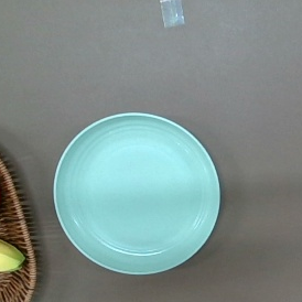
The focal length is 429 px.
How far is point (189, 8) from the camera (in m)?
0.489
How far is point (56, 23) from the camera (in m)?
0.492
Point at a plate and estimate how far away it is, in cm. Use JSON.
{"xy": [137, 193], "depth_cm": 53.0}
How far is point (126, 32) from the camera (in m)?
0.494
